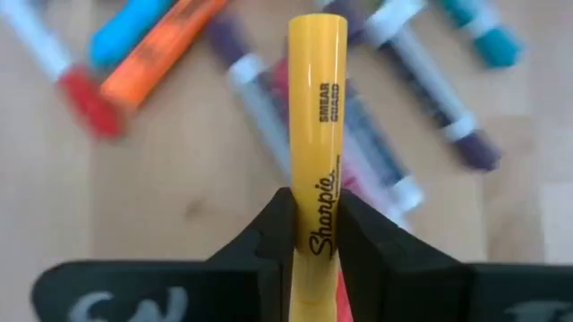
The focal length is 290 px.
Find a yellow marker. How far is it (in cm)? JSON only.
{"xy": [317, 30], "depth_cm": 8.5}
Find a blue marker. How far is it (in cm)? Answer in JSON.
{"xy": [116, 38], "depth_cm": 14.8}
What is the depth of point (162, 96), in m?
0.164
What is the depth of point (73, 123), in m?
0.154
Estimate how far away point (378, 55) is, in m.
0.194
